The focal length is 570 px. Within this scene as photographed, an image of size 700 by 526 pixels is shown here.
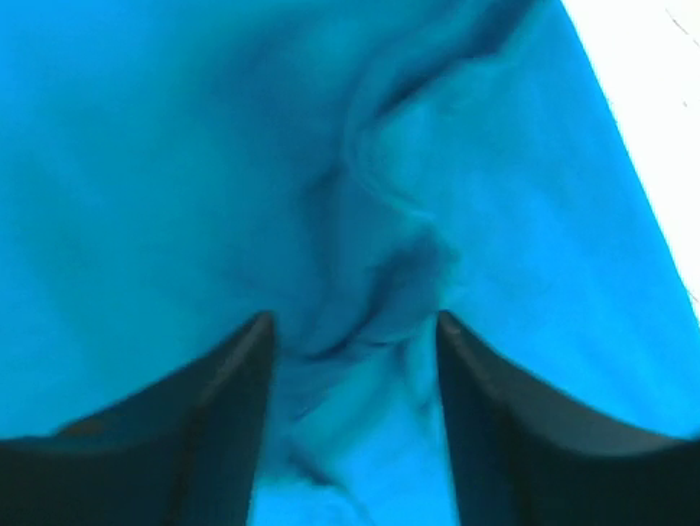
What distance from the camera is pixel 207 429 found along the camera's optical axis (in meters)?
0.084

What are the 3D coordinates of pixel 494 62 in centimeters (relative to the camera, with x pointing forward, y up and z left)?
(15.1, 5.4, -3.9)

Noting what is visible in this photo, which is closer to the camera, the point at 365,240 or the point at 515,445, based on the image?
the point at 515,445

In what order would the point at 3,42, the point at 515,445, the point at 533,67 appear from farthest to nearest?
the point at 533,67, the point at 3,42, the point at 515,445

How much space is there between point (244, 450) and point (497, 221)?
0.101m

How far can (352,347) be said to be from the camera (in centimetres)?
16.9

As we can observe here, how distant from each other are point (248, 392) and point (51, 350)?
8.1cm

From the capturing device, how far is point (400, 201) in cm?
14.9

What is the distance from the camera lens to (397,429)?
0.187 metres

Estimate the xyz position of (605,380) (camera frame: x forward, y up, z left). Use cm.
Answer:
(19.6, -4.1, -8.9)

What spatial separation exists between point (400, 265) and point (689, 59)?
11.5 cm

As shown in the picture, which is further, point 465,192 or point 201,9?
point 465,192

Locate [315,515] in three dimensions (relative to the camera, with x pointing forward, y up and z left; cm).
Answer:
(19.3, -8.5, 1.2)

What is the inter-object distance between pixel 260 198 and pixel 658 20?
13.3cm

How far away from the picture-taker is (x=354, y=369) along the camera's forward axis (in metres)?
0.176

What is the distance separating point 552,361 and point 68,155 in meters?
0.160

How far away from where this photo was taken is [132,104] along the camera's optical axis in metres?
0.145

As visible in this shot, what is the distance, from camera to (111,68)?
0.142m

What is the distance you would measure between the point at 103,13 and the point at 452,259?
11.0cm

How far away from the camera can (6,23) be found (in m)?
0.136

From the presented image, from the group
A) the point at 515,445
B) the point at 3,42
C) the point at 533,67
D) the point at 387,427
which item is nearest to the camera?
the point at 515,445

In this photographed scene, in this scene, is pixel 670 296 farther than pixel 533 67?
Yes

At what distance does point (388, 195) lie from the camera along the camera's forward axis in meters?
0.148
